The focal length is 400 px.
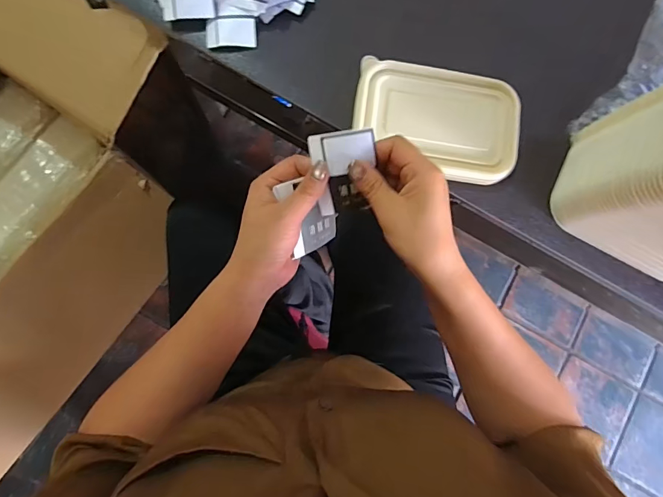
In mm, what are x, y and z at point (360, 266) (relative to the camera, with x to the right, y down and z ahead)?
(38, 25, 529)

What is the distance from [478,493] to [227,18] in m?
0.48

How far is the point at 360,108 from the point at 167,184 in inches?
28.45

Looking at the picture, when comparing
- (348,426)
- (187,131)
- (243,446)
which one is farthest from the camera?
(187,131)

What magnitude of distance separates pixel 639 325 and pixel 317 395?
1.971ft

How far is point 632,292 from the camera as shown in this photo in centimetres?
46.6

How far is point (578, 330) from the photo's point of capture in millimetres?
1025

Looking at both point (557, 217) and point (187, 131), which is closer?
point (557, 217)

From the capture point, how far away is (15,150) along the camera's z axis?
787 mm

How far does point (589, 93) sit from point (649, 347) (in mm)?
861

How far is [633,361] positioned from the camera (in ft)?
3.35

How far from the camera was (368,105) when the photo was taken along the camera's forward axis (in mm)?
429

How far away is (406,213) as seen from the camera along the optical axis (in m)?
0.31

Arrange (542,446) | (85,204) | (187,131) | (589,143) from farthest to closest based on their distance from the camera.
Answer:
(187,131), (85,204), (589,143), (542,446)

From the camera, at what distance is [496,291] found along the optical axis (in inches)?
40.86

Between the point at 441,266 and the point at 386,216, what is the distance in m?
0.06

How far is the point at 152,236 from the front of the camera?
0.73 meters

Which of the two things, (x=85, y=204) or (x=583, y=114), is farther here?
(x=85, y=204)

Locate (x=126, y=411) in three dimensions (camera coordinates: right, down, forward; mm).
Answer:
(-177, 141, 342)

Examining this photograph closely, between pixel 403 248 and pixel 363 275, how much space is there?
0.21 metres

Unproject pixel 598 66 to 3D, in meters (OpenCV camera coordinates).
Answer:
(0.328, -0.223, 0.487)

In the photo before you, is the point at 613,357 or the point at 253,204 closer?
the point at 253,204

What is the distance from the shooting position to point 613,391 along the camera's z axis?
1.00m
